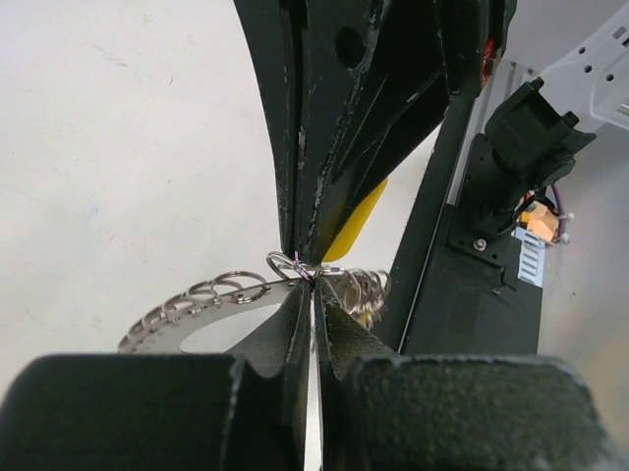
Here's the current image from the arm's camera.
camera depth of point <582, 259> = 46.4 cm
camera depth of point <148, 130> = 45.1 cm
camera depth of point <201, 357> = 3.4 cm
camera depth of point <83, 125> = 43.8 cm
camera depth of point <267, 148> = 46.6 cm
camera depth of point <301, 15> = 10.2 cm
